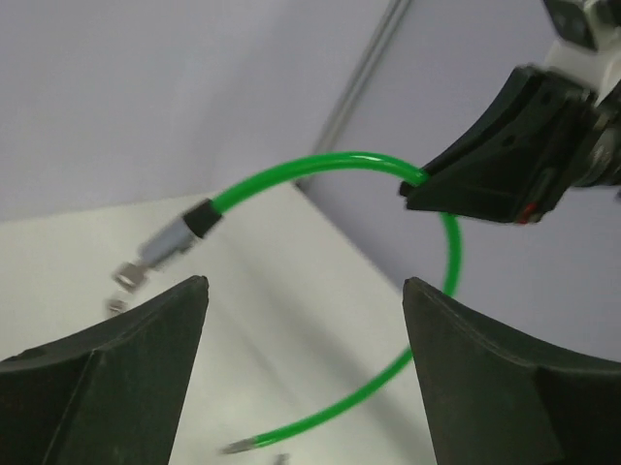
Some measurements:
point (507,362) depth from viewpoint ... 71 mm
measured depth of point (208,278) ... 617 mm
point-to-point distance point (533,178)–point (507,362) ... 228 mm
point (72,15) z distance from camera ... 408 mm
point (444,236) depth estimate ... 783 mm
